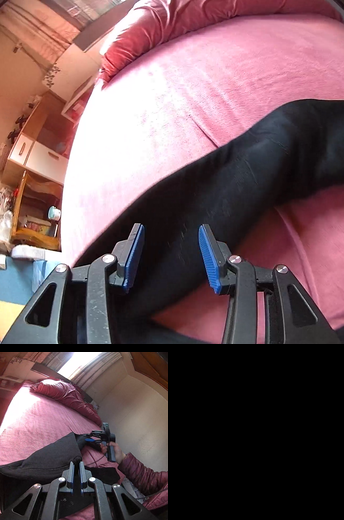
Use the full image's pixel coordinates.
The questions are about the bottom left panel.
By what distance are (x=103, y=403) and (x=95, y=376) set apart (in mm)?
1136

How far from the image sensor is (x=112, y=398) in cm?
245.4

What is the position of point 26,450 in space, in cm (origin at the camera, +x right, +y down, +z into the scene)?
(-23.0, 5.5, 25.1)

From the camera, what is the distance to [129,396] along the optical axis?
203.8 centimetres

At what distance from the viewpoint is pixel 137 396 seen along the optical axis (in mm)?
1838

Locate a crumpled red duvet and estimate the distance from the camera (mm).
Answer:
(65, 394), 1043 mm

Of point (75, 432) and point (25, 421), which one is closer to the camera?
point (25, 421)

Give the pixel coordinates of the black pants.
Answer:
[52, 455]

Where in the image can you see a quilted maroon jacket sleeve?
(149,475)

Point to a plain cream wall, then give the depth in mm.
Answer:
(136, 410), 1857 mm

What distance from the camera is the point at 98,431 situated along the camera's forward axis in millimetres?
431

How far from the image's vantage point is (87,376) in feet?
5.334

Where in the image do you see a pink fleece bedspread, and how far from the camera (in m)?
(37, 424), 0.400 m

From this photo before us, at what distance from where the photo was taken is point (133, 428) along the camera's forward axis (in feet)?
6.152

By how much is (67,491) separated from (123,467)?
1.302 ft

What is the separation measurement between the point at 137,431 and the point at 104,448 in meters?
1.930

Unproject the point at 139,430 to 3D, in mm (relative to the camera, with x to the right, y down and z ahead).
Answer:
(1492, -177, 1750)

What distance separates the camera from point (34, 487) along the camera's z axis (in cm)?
5.5

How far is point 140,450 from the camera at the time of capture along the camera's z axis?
1.643m

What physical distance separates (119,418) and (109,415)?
0.335 m

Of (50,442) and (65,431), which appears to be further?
(65,431)
